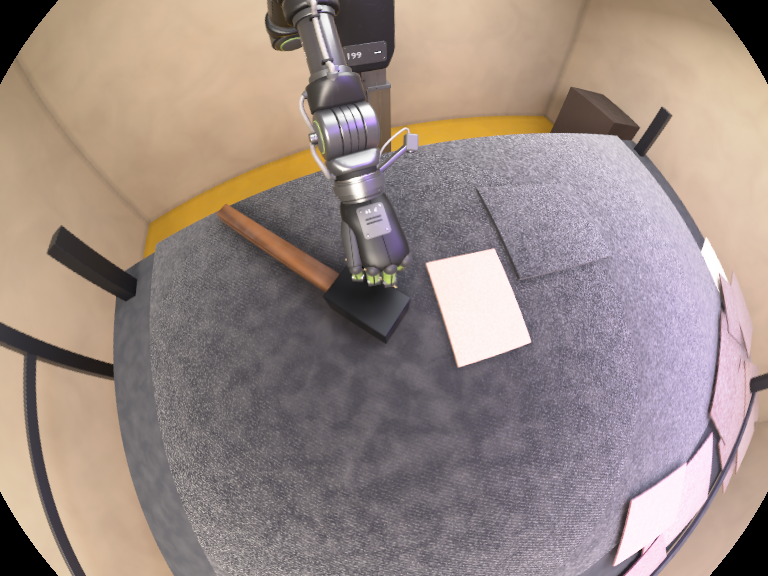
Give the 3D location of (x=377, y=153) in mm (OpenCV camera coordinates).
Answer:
(-8, -159, 282)

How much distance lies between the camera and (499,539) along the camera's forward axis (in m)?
0.282

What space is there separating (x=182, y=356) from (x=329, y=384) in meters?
0.337

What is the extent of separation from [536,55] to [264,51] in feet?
6.934

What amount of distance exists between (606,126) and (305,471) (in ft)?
7.082

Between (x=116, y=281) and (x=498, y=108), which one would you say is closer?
(x=116, y=281)

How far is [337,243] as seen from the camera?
1.695 ft

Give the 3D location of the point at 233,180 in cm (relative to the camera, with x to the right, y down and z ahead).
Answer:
(-116.1, -82.9, 167.4)

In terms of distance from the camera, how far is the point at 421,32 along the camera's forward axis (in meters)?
1.112

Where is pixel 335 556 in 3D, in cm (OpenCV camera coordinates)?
(-8.6, 47.4, 28.2)

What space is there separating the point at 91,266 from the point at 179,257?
255mm

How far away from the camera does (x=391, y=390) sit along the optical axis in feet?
1.334

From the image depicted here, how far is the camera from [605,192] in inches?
22.98

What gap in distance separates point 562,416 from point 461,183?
552 millimetres

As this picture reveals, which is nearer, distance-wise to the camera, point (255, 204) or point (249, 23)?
point (255, 204)

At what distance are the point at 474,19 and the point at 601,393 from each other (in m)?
2.165

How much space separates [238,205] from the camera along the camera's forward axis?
574 millimetres

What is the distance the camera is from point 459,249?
0.505 m

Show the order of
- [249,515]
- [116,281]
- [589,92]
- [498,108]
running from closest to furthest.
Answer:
[249,515] < [116,281] < [589,92] < [498,108]

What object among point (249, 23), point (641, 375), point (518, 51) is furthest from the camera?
point (518, 51)

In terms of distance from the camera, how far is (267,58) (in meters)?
1.006

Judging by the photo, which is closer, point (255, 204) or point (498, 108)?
point (255, 204)

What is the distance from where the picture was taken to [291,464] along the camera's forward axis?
35.6 cm
